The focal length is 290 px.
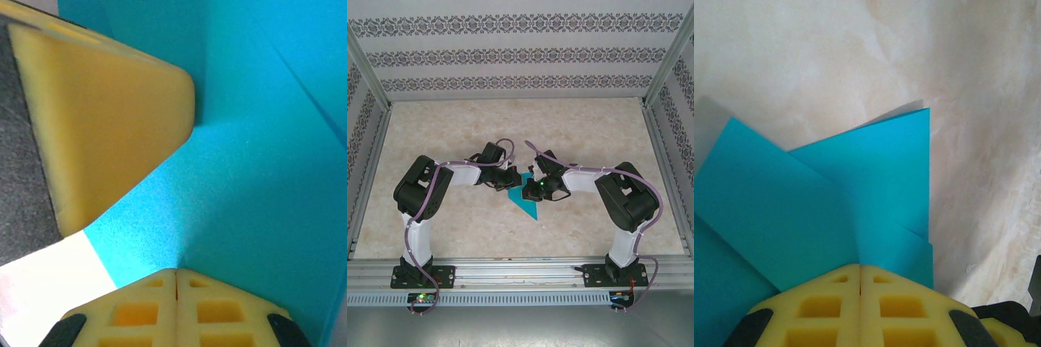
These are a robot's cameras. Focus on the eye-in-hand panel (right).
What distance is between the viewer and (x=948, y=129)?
0.395 feet

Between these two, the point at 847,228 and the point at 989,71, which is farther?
the point at 989,71

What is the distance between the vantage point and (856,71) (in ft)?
0.254

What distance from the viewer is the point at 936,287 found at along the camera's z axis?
0.145 meters

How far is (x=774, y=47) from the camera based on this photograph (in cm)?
5.9

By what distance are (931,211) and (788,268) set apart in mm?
72

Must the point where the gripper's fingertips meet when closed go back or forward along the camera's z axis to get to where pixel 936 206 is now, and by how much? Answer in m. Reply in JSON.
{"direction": "forward", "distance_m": 0.033}

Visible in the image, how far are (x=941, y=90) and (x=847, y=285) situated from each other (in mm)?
79

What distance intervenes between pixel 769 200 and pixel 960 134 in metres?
0.095

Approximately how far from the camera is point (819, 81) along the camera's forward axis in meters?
0.070

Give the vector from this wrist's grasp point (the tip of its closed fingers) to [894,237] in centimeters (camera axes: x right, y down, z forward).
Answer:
(1.2, -1.2, 0.9)

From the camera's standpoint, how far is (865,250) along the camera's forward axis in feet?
0.299

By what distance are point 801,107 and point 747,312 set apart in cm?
5.1

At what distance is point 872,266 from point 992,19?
119mm

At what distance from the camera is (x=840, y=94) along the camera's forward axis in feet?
0.246

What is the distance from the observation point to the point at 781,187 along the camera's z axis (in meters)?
0.065

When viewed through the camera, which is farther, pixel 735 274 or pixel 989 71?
pixel 989 71

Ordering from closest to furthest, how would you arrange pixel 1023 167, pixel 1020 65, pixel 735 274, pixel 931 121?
pixel 735 274 < pixel 931 121 < pixel 1020 65 < pixel 1023 167

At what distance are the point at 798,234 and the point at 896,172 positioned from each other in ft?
0.134

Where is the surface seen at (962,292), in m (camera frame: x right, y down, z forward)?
(0.058, 0.073, 0.174)

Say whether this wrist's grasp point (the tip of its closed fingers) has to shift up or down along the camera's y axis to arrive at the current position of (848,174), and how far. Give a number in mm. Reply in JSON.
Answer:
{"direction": "up", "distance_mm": 35}

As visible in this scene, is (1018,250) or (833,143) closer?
(833,143)

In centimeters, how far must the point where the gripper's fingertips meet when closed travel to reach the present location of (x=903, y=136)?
5.0

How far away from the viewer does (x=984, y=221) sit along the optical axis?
0.578ft

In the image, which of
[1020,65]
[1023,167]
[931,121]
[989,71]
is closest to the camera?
[931,121]

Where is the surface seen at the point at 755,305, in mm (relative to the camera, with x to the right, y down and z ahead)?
(-27, 31, 66)

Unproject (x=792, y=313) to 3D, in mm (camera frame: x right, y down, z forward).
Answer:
(-17, 31, 62)
